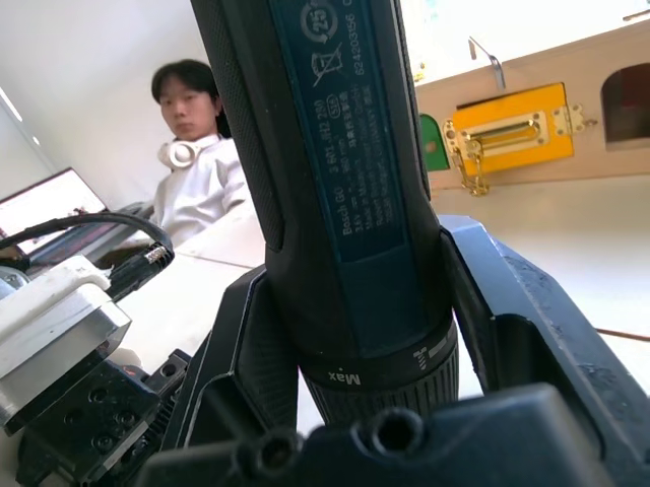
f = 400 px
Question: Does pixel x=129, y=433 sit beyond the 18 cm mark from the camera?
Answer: nope

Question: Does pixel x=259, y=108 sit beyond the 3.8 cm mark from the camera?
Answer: yep

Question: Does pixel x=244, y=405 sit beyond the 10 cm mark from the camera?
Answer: nope

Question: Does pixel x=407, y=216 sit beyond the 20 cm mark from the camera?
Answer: nope

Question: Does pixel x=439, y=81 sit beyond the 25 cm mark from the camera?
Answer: yep

